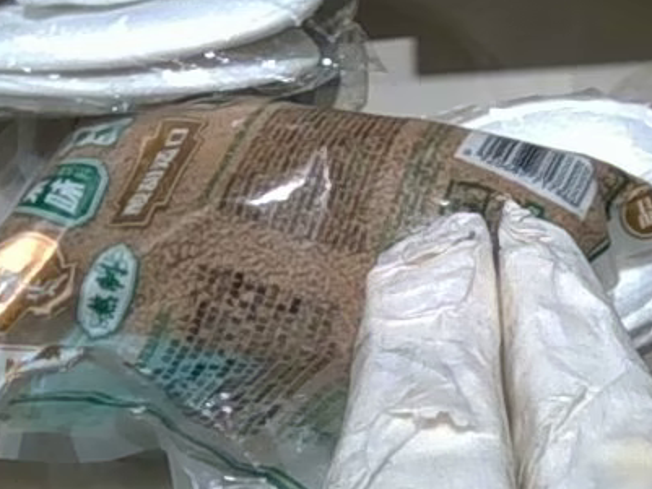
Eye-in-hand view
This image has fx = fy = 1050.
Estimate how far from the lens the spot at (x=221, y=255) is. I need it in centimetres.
37.6 centimetres.

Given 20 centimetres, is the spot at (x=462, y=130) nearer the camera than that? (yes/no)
No.

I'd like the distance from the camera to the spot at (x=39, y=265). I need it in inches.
15.3 inches.

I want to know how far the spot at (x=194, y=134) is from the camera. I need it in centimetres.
40.7 centimetres.

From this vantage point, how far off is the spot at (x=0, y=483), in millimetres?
468 millimetres.

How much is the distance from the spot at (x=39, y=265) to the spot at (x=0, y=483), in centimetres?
13.2 centimetres.

